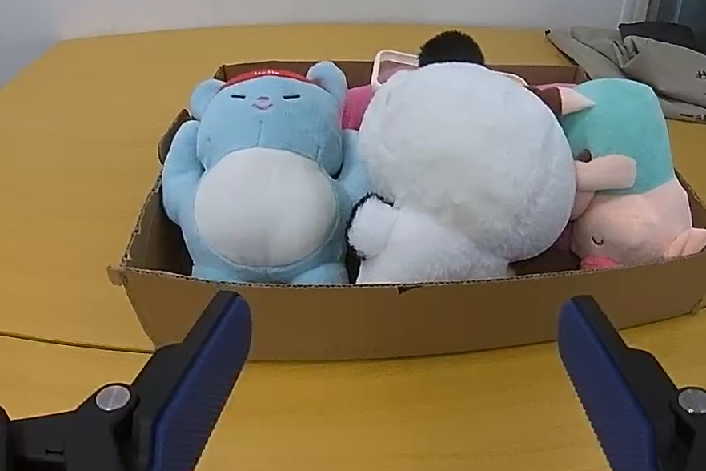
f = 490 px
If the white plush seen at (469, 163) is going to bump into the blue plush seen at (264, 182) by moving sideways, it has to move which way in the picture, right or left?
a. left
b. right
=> a.
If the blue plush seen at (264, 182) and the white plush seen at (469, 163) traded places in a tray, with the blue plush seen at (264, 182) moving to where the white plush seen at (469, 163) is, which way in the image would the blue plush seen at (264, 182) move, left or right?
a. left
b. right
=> b.
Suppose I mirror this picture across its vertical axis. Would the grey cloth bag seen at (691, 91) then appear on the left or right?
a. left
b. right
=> a.
